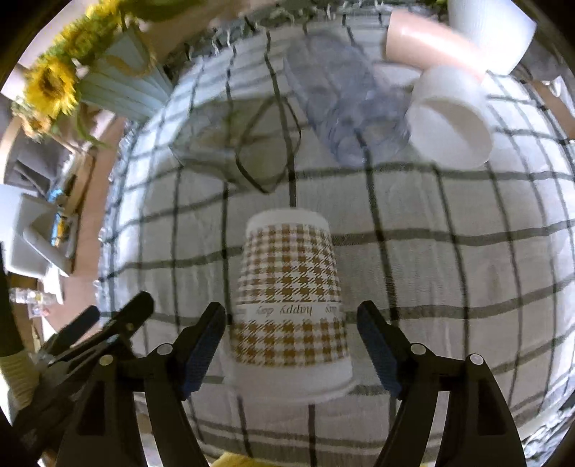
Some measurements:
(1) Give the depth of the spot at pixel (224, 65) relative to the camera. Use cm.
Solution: 24.5 centimeters.
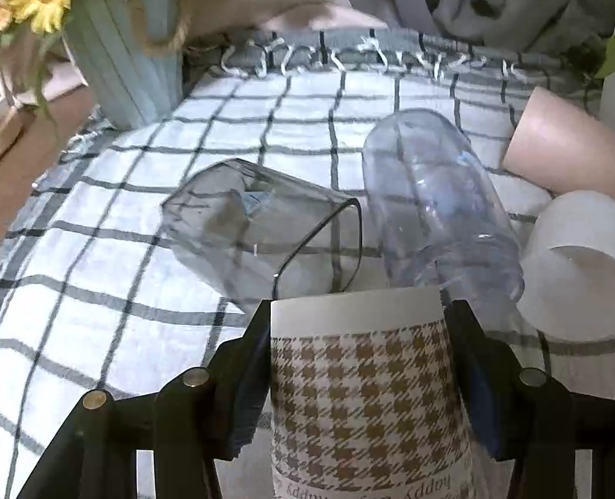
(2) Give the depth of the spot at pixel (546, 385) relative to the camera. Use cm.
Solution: 6.6 centimeters.
